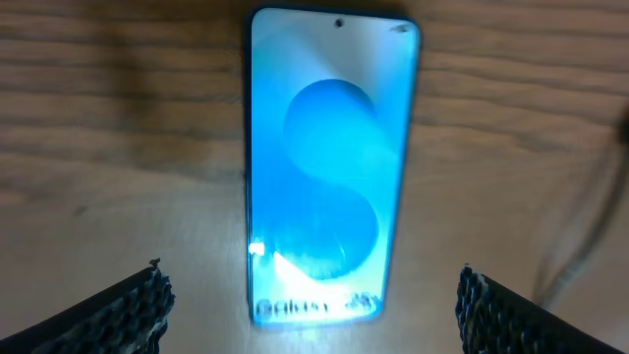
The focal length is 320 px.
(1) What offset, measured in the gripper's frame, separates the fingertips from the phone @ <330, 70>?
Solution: 0.6 centimeters right / 5.4 centimeters up / 6.7 centimeters forward
